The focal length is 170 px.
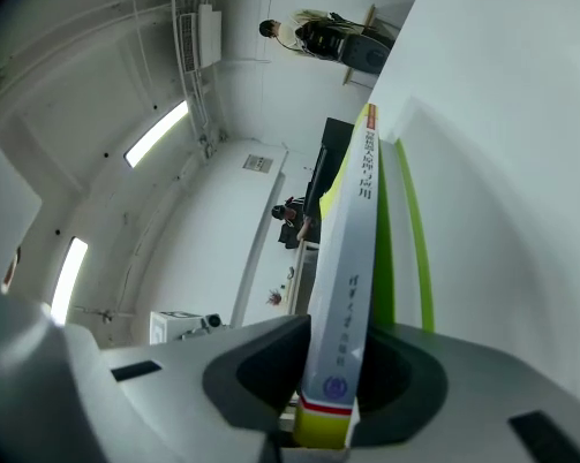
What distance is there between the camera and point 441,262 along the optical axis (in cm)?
8.4

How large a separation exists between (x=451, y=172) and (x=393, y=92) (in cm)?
21.3

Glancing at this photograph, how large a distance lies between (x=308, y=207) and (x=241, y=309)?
2.496 metres

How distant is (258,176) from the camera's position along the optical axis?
11.436 ft

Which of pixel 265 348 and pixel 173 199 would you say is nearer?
pixel 265 348

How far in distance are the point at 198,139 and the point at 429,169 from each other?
360.8 centimetres

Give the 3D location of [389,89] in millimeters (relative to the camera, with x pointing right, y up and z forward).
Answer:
(155, 245, 212)

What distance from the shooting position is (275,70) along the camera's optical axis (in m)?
2.398

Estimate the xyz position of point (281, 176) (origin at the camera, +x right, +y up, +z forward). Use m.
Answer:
(-0.189, 1.146, 3.593)

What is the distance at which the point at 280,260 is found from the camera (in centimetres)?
287.4

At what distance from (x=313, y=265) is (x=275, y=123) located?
9.783ft

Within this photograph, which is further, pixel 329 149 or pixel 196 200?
pixel 196 200

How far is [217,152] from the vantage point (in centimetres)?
369.1

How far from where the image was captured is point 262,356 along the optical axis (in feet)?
0.241

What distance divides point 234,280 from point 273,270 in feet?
2.052

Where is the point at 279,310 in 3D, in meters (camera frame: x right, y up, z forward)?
(-0.184, -1.191, 2.537)

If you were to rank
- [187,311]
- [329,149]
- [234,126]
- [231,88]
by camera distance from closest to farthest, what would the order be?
[329,149], [187,311], [231,88], [234,126]

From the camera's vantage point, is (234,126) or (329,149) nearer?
(329,149)

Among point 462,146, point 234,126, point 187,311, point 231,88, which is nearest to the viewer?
point 462,146

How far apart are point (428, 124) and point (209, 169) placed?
397.3 cm

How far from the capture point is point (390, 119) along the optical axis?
0.197 meters

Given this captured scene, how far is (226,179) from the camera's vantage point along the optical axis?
3385 millimetres

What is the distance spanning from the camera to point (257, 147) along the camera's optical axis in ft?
12.599
